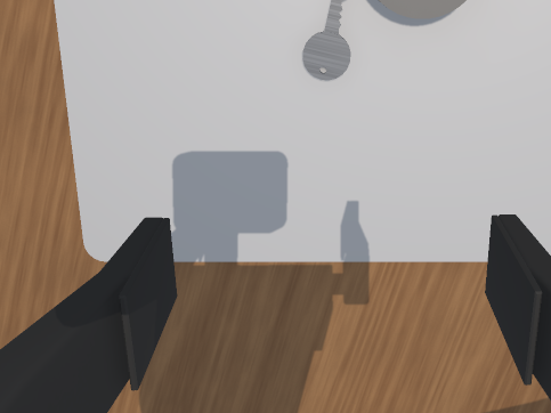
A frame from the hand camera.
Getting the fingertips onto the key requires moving 0.1 centimetres to the left, 0.6 centimetres up and 23.1 centimetres forward.
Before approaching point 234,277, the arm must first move 6.2 centimetres to the left and 14.0 centimetres down.
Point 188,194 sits 26.0 centimetres from the gripper's fingertips.
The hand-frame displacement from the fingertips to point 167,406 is 11.2 centimetres to the left, 23.6 centimetres down and 22.3 centimetres forward.
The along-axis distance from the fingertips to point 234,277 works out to 22.9 centimetres.
